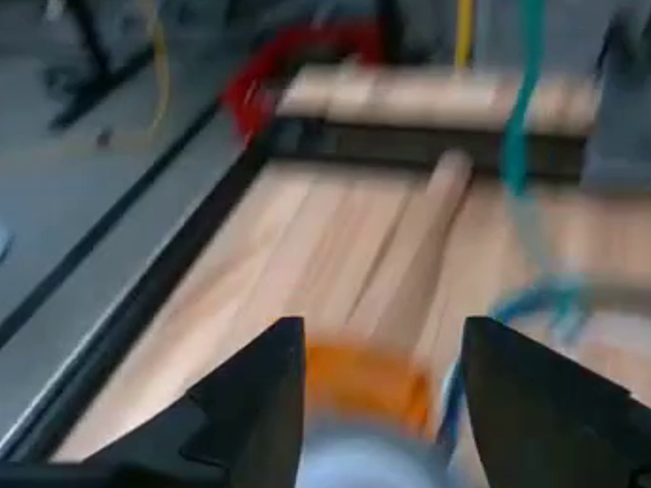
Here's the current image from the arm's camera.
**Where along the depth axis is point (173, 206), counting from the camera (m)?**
2.00 meters.

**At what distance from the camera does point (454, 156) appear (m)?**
0.52 meters.

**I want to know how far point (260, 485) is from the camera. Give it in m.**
0.07 meters.

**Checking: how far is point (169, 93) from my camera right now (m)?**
2.67 meters.

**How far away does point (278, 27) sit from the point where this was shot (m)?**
2.91 meters.

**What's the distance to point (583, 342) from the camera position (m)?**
0.38 meters.

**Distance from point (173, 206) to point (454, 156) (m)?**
1.61 meters.

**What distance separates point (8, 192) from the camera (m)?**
2.26 meters.

